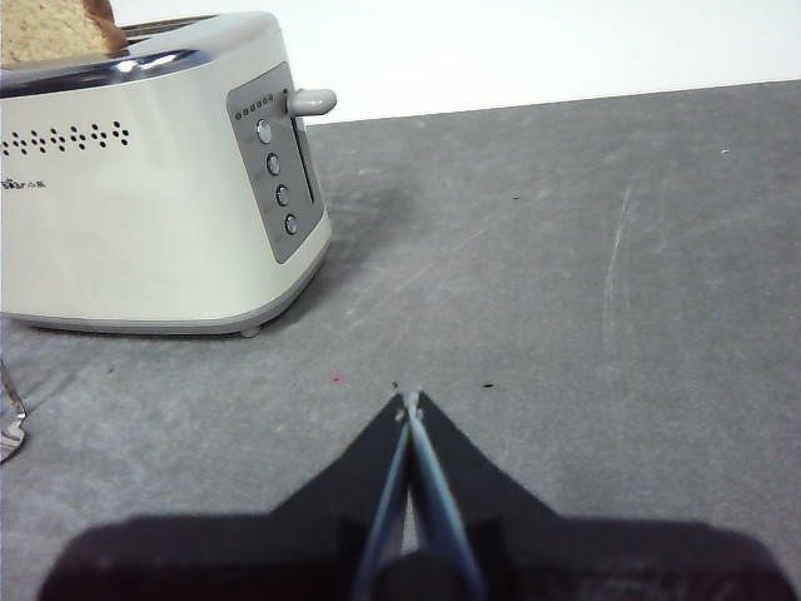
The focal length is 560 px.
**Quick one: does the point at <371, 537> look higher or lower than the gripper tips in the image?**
lower

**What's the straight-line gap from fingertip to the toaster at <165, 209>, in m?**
0.257

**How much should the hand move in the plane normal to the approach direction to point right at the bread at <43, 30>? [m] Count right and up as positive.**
[-0.211, 0.099]

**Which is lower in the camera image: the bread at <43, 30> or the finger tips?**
the finger tips

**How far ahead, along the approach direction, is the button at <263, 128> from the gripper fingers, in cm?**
25.5

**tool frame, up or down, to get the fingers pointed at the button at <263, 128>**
up

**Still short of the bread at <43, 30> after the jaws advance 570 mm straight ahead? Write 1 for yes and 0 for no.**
0

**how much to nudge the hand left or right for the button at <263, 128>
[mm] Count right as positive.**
-90

